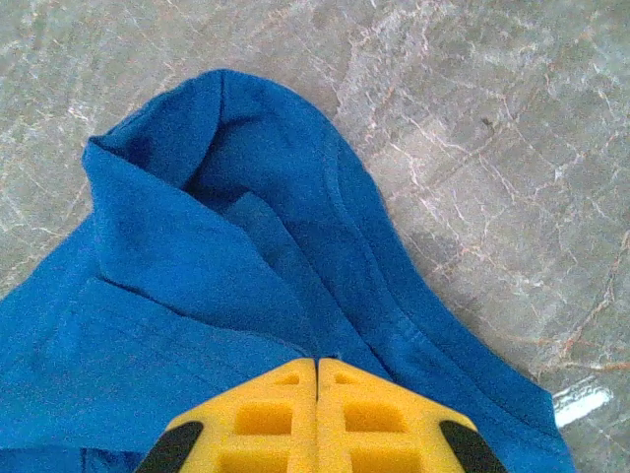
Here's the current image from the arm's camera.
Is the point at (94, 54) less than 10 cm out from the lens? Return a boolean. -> False
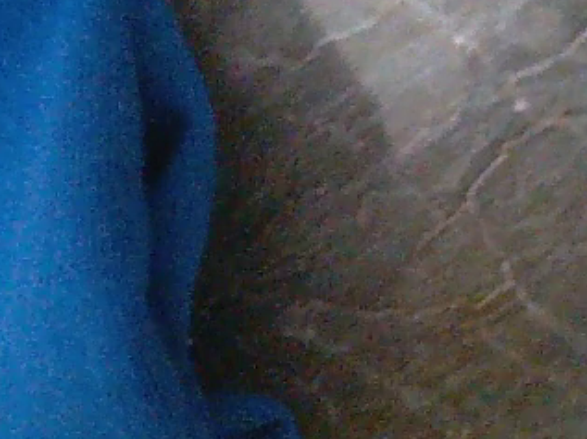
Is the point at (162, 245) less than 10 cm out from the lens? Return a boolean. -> True
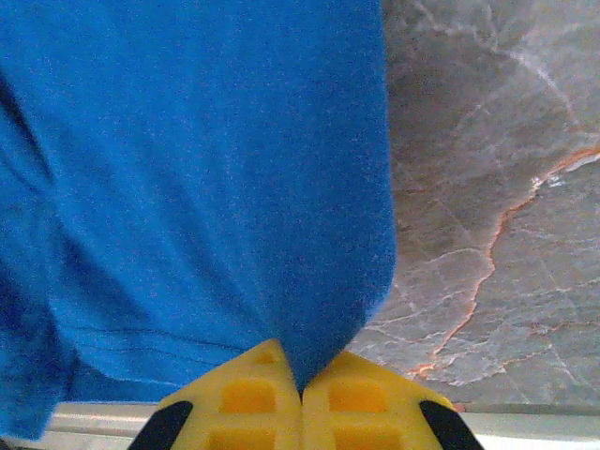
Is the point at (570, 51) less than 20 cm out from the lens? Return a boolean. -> True
